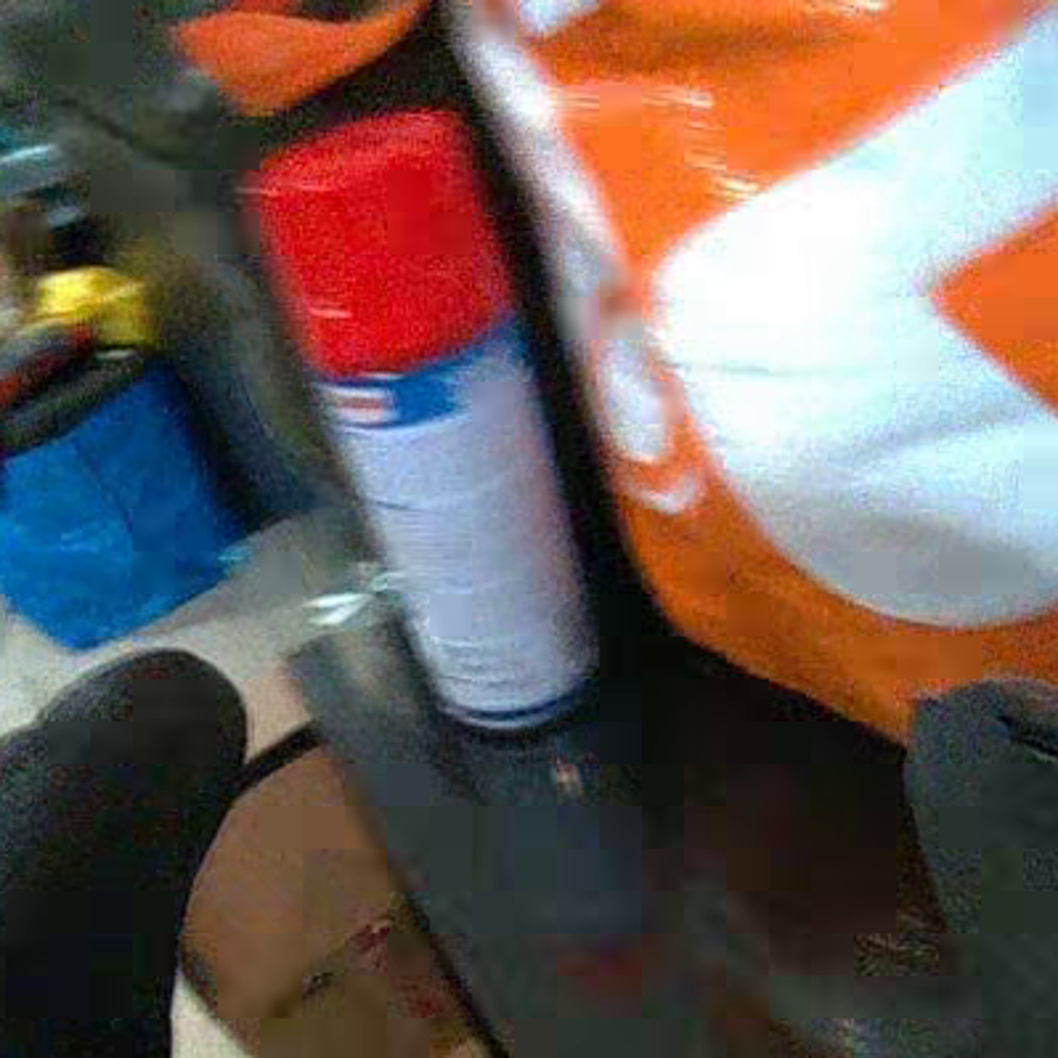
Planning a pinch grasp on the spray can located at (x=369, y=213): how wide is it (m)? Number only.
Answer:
0.062
